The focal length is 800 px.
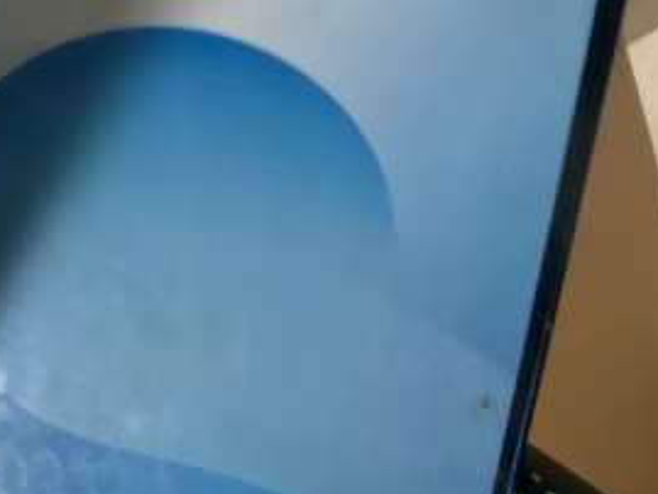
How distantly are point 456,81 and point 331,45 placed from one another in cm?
1.2

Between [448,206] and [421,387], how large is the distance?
0.020 m

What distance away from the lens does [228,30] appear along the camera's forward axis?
67 mm

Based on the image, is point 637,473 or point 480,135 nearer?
point 480,135

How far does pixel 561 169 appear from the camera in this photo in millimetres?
78

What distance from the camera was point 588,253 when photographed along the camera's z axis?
3.151ft

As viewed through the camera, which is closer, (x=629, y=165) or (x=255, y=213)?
(x=255, y=213)

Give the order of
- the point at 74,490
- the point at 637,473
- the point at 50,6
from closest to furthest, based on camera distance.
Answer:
the point at 50,6
the point at 74,490
the point at 637,473

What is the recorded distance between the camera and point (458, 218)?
78 millimetres

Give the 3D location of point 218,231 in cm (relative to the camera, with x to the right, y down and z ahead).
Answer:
(-1.0, -0.2, 7.5)

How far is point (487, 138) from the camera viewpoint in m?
0.075

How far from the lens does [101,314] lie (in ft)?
0.249

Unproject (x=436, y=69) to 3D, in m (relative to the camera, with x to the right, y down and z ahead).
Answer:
(0.009, -0.016, 0.072)

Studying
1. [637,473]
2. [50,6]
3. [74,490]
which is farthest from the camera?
[637,473]

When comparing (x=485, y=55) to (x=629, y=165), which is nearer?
(x=485, y=55)

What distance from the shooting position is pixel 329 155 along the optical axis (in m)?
0.073

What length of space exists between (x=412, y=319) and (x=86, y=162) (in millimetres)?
35

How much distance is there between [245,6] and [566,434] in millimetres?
953

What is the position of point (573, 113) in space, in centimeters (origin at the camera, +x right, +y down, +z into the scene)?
(2.1, -1.2, 7.6)

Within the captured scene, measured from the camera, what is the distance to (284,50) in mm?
69

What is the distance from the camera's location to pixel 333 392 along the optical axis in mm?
84
